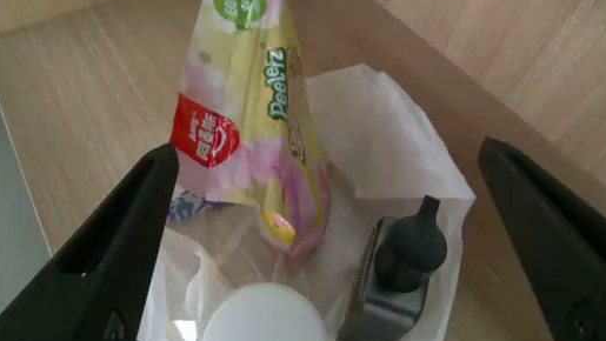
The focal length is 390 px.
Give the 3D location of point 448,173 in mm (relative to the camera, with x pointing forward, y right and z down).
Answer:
(236, 89, 2)

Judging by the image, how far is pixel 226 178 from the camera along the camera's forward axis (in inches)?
7.30

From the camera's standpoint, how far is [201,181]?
0.594 ft

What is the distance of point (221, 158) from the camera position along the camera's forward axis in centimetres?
18.9

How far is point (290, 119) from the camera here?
21.9cm

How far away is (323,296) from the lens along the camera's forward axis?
293mm

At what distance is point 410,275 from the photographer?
0.657ft

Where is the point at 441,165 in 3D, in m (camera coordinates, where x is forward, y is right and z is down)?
(0.236, 0.085, -0.003)

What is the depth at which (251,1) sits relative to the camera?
234mm

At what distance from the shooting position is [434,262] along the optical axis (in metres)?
0.19

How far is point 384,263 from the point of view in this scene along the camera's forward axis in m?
0.21
